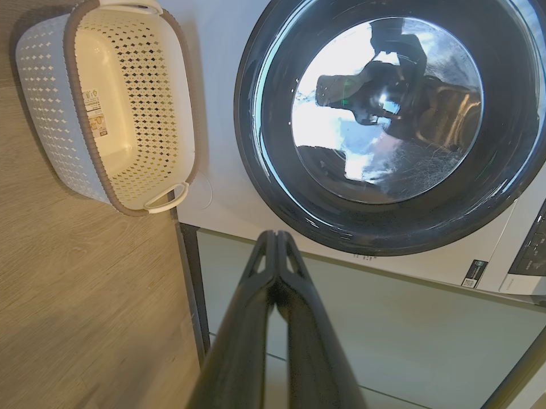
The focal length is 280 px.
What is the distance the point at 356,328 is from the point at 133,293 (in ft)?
1.84

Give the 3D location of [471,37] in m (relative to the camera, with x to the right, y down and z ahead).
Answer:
(0.294, -0.247, 0.396)

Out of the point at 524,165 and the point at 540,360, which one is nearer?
the point at 524,165

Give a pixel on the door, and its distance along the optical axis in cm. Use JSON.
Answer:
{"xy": [399, 113], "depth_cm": 48.3}

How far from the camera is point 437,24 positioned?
1.336 feet

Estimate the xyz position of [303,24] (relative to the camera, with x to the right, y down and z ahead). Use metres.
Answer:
(0.050, -0.291, 0.442)

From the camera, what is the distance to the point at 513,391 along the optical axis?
23.00 inches

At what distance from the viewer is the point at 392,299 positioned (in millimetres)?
637

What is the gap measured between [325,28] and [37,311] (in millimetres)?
682

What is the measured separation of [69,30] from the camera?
0.31 m

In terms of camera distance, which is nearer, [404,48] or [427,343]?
[404,48]

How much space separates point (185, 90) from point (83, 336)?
0.54 metres

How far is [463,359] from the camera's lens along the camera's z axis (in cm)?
63.2

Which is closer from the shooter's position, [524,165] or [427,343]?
[524,165]

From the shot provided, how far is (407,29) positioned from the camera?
42.6cm

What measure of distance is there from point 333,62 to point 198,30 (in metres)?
0.26

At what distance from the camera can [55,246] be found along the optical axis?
1.579 feet

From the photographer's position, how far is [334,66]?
477mm
